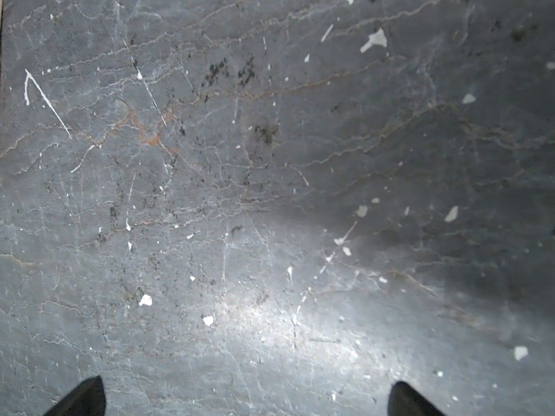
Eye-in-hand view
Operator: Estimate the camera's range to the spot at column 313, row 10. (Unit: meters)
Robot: Approx. 0.149m.
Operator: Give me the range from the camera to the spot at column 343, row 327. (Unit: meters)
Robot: Approx. 0.156m.
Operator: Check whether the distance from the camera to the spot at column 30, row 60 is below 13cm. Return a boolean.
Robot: False
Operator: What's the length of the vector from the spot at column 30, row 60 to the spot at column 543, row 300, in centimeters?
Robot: Approx. 34.4cm.
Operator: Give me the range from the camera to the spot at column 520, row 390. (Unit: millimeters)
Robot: Approx. 134mm.
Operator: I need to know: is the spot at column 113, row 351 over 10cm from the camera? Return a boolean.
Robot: True
